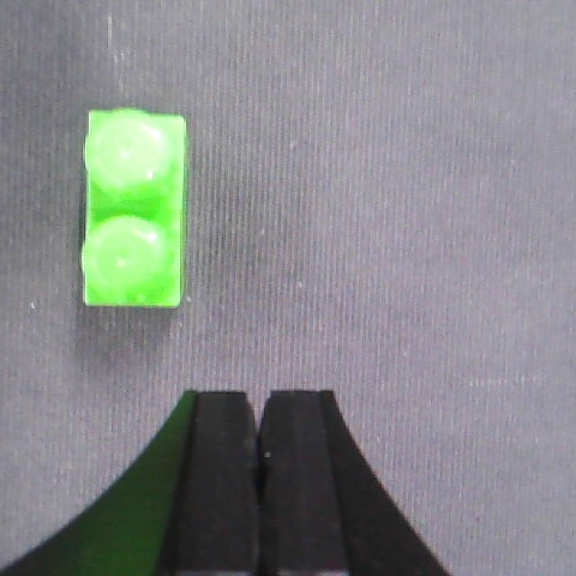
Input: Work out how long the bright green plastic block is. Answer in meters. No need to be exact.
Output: roughly 0.06 m
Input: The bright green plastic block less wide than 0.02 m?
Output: no
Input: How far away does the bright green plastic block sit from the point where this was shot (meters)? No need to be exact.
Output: roughly 0.18 m
